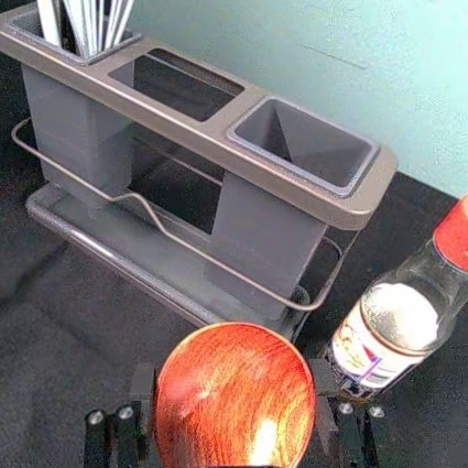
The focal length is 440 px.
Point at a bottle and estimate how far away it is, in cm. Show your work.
Pixel: (402, 318)
Endpoints: (398, 267), (453, 326)
Size in pixels = √((453 - 398)² + (326 - 267)²) = 81 px
Real size ≈ 4.1 cm
Depth = focal length × real size / size in pixels = 440 × 4.1 / 81 = 22.3 cm
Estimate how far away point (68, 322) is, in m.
0.307
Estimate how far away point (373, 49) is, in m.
0.675
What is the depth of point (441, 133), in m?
0.701
